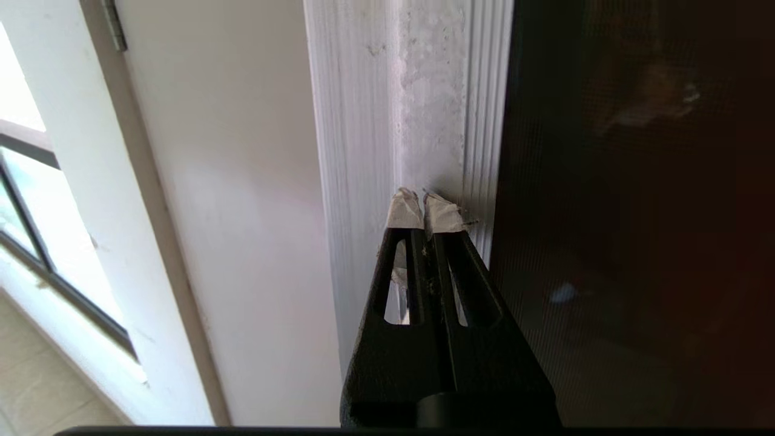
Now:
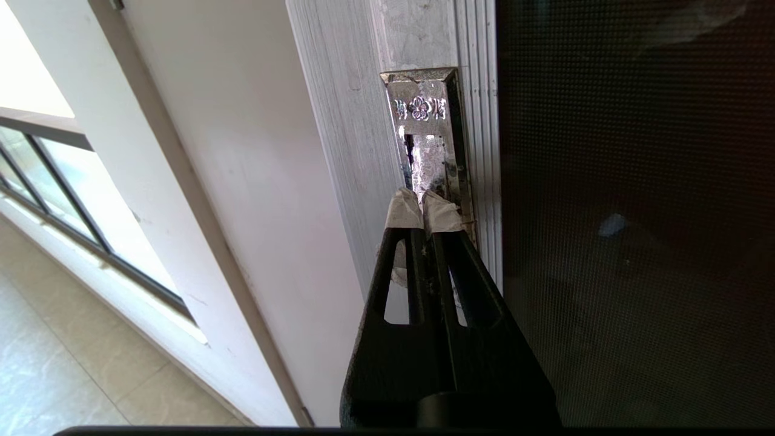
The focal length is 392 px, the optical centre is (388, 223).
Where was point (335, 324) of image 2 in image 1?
[290, 378]
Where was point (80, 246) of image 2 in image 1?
[18, 260]
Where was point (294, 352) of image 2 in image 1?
[242, 402]
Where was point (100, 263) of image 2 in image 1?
[37, 281]
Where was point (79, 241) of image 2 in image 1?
[17, 254]
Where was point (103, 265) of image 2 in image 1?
[40, 284]
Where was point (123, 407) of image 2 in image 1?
out of view
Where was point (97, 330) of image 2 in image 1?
[17, 355]
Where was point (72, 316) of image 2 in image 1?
out of view
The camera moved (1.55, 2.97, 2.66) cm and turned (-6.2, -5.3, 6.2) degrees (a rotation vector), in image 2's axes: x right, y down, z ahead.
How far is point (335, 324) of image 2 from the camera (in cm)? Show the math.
In image 1: (290, 378)
Lens distortion: small
Without the rotation = (290, 378) rotated by (6.2, 5.3, -6.2) degrees = (345, 336)
Disparity in y = 336 - 324 = 12 px
Pixels from centre = 336 - 223 = 113 px
Depth = (focal length × move down - pixels from centre × move ahead) / disparity = (392 × 2.97 - 113 × 2.66) / 12 = (1164.24 - 300.58) / 12 = 863.66 / 12 = 72.0 cm
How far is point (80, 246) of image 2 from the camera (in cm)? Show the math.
In image 1: (18, 260)
Lens distortion: small
Without the rotation = (18, 260) rotated by (6.2, 5.3, -6.2) degrees = (87, 251)
Disparity in x = 87 - 80 = 7 px, too small to triangulate
Estimated depth ≈ 212.3 cm
